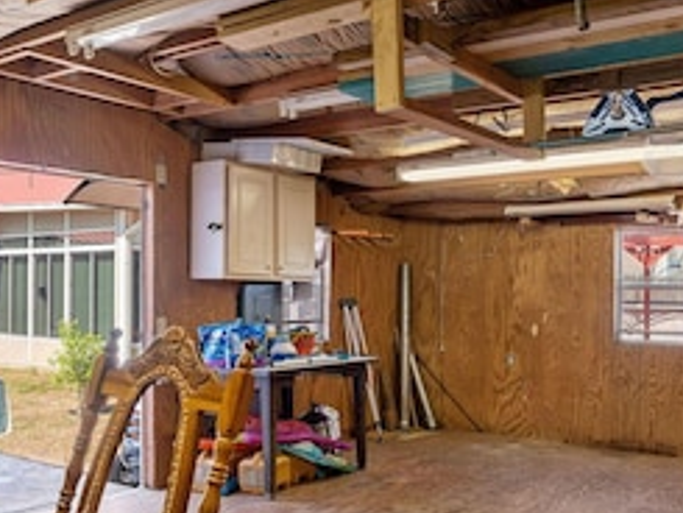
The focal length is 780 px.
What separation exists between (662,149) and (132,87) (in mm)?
2868

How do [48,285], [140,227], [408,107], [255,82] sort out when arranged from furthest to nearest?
[48,285]
[140,227]
[255,82]
[408,107]

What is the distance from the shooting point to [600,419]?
21.3ft

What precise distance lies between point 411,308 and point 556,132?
10.2 feet

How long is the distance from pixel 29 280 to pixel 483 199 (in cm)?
687

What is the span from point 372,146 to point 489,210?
1.86 metres

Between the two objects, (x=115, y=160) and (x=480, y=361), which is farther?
(x=480, y=361)

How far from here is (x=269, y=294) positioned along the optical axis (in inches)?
231

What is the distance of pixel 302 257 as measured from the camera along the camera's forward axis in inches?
228

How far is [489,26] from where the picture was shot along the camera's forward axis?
2712 millimetres

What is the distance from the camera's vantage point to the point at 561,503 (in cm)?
466

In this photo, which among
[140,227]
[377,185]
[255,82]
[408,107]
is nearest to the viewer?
[408,107]

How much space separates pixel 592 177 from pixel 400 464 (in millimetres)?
2490

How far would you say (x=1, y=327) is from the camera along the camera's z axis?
11.1m

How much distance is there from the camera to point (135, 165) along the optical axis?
4880 mm

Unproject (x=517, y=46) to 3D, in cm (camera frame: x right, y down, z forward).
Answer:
(63, -75, 283)

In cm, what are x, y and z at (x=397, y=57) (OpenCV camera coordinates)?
(16, -57, 228)

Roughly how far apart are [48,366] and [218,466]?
9078mm

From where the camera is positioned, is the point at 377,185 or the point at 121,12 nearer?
the point at 121,12

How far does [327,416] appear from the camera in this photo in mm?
5907

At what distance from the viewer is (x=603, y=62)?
2.99 meters

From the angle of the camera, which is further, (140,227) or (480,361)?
(480,361)

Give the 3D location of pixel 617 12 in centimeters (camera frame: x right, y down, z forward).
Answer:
(84, -74, 238)
